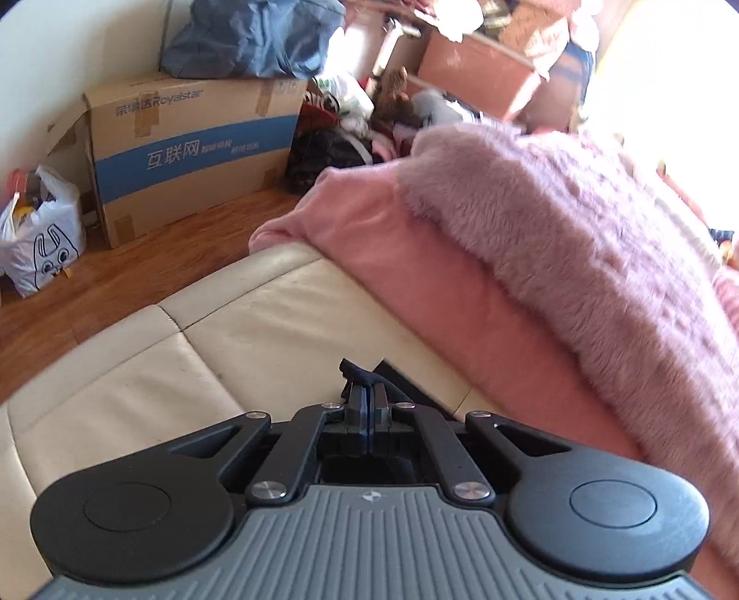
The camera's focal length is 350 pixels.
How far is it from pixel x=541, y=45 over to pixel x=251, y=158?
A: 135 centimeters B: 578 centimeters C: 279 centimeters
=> A
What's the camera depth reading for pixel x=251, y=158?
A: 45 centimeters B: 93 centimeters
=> B
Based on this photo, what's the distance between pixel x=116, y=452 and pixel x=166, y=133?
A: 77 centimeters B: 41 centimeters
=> A
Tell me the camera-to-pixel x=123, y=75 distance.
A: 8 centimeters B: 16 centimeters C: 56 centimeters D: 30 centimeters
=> C
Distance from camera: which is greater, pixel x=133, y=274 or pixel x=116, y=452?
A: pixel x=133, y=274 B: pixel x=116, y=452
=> A
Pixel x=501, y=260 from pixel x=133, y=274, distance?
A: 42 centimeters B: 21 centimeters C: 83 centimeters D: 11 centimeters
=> C
